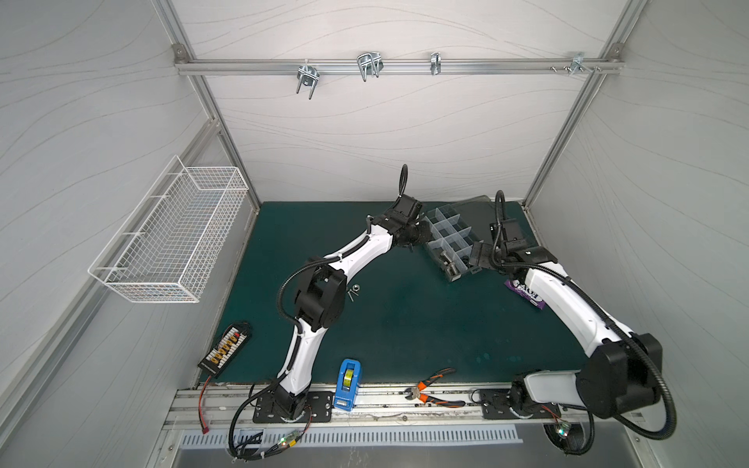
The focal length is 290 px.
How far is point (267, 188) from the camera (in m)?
1.221
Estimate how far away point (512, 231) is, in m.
0.653
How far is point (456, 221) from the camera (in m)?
1.170
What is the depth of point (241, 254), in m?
1.133
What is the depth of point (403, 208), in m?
0.753
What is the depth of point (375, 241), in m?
0.647
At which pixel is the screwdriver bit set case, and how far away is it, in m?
(236, 334), 0.862 m
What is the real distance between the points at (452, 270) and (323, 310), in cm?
59.2
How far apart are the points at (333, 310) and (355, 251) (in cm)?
12.8
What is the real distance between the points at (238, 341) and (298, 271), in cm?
50.8
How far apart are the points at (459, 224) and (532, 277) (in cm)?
60.3
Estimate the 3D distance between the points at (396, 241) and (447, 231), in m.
0.511
